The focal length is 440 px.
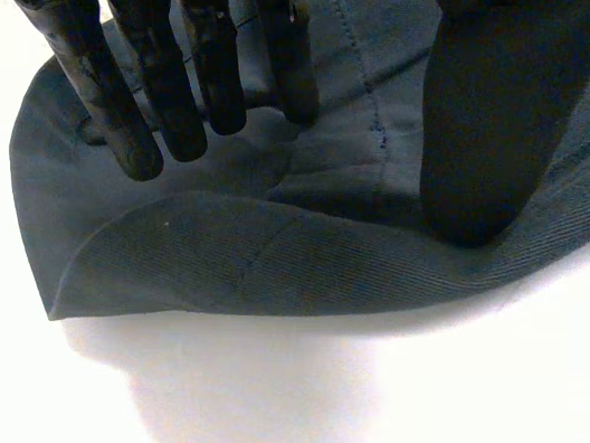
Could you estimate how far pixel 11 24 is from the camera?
45.4 centimetres

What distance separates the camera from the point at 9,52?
0.46 m

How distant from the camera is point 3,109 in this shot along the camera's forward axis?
1.203ft

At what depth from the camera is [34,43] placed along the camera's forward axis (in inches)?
18.60
